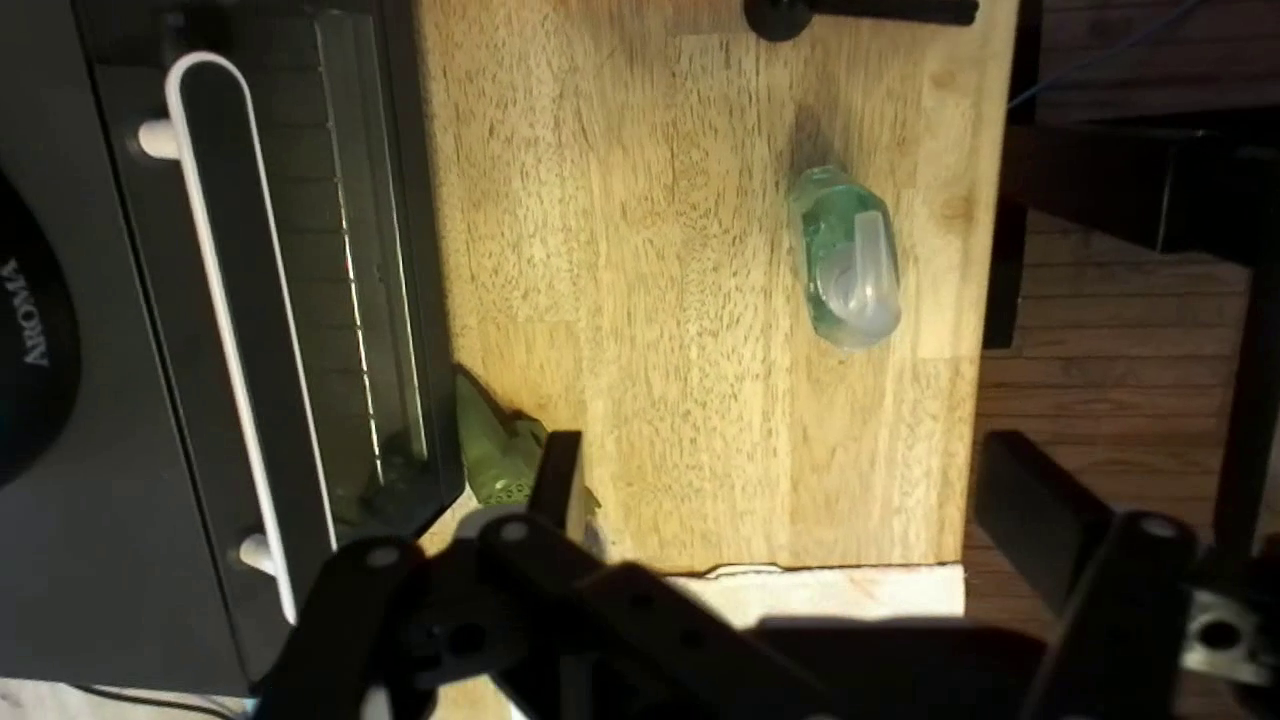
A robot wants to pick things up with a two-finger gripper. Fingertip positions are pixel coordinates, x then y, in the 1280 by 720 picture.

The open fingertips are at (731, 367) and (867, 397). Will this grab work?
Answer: No

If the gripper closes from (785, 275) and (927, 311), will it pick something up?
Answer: Yes

